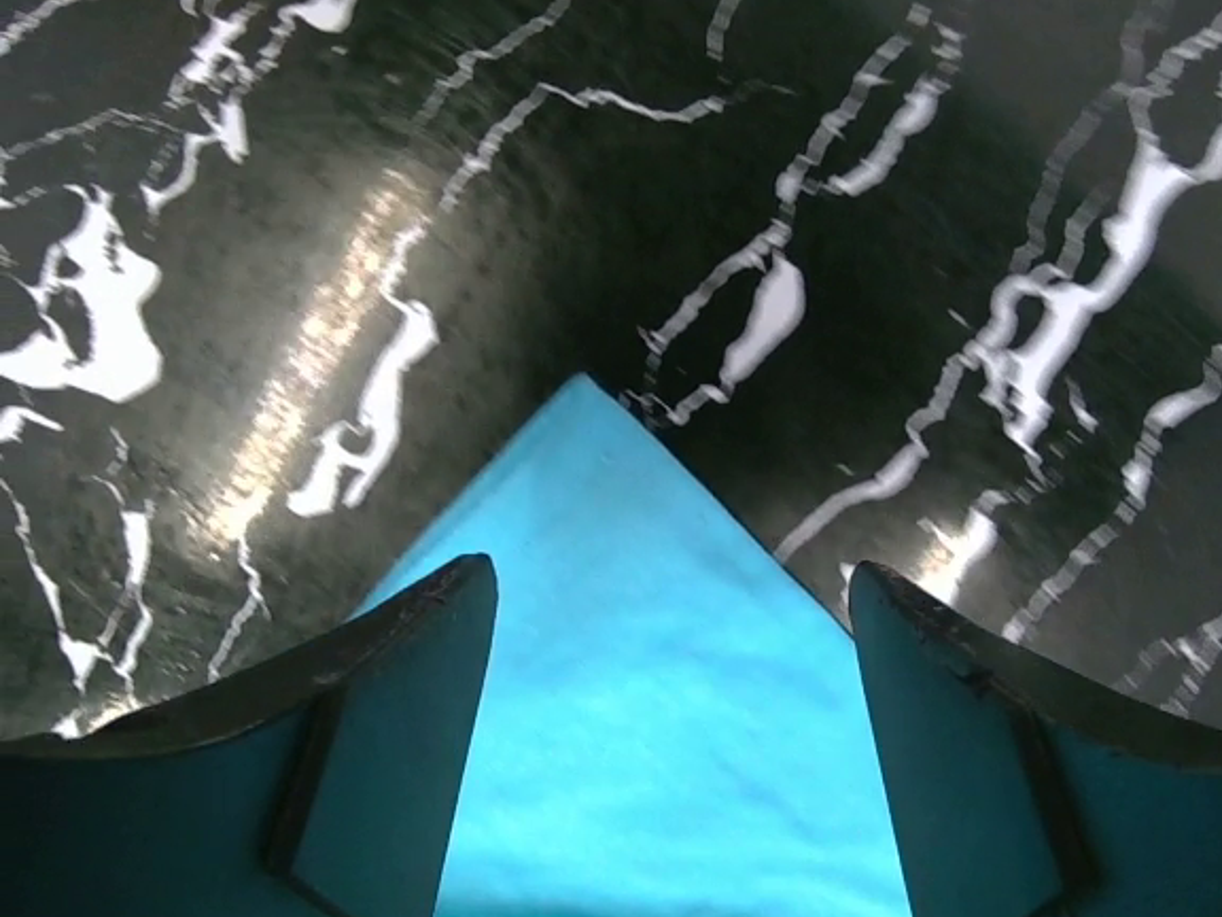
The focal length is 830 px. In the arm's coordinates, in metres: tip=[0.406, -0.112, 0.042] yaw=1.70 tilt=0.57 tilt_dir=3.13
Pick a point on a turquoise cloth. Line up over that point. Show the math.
Turquoise cloth: pixel (671, 811)
Where the gripper would land: (661, 531)
Error right in the picture ≈ 0.003 m
Error up in the picture ≈ -0.074 m
Picture right, in the arm's axes = (cos(yaw), sin(yaw)) = (cos(1.70), sin(1.70)) = (-0.129, 0.992)
Picture up, in the arm's axes = (-sin(yaw), cos(yaw)) = (-0.992, -0.129)
Move = error right × picture right + error up × picture up = 0.003 × (-0.129, 0.992) + (-0.074) × (-0.992, -0.129) = (0.073, 0.013) m
New position = tip + move = (0.406, -0.112) + (0.073, 0.013) = (0.479, -0.099) m
Length of the move = √(0.073² + 0.013²) = 0.074 m
Lined up already (within 0.02 m)? 0.074 ≥ 0.02, so no
